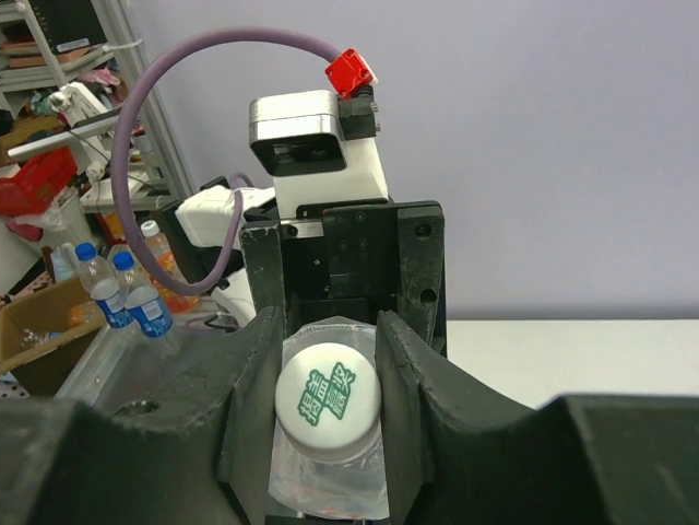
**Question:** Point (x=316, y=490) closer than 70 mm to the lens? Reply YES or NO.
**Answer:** NO.

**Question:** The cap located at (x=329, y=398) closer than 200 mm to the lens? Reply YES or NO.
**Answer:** YES.

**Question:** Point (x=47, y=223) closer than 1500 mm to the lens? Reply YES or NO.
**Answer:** NO.

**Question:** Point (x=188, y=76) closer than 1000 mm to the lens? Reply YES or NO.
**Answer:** YES.

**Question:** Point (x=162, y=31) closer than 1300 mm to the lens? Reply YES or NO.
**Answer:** YES.

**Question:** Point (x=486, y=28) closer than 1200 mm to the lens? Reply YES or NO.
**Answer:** YES.

